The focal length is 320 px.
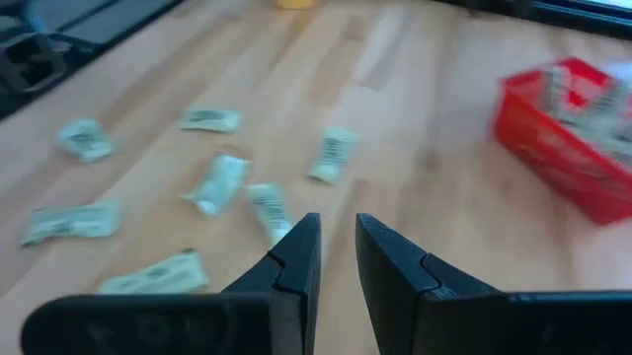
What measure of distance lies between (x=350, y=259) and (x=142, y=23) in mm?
408

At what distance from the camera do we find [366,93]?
35.1 cm

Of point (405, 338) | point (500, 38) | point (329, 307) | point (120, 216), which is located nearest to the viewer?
point (405, 338)

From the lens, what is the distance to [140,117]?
0.305 m

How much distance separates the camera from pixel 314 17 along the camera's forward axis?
460mm

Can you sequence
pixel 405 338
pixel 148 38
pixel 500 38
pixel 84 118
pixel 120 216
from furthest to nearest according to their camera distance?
pixel 500 38 > pixel 148 38 > pixel 84 118 > pixel 120 216 > pixel 405 338

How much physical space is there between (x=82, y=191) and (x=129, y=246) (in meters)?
0.069

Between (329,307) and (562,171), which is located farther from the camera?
(562,171)

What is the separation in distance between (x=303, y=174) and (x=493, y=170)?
0.172 m

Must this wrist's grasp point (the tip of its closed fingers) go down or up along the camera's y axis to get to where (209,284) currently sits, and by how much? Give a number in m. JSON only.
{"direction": "down", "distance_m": 0.052}

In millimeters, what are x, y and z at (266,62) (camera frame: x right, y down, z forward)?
(-56, -133, 377)

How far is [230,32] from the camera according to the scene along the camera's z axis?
418 millimetres

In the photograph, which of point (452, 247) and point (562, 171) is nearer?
point (452, 247)

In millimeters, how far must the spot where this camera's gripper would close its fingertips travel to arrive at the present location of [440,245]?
158

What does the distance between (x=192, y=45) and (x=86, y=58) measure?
116mm

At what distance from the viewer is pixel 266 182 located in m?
0.264

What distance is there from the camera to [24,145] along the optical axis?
27.3cm

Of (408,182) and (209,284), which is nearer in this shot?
(209,284)

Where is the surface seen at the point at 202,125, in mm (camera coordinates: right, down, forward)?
(-103, -46, 297)

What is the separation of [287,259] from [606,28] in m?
0.640

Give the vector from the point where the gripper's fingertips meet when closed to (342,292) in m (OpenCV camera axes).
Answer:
(0.008, 0.058, 0.103)

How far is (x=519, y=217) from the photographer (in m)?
0.259

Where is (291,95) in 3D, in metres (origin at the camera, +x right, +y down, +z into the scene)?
(-0.023, -0.086, 0.340)

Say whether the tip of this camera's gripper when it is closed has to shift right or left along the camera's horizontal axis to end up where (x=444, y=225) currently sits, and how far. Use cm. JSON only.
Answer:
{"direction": "right", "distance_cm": 9.1}

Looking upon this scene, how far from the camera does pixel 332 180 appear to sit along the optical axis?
0.269 meters

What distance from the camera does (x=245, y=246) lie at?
22.8 centimetres

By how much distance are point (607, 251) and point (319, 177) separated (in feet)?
0.750
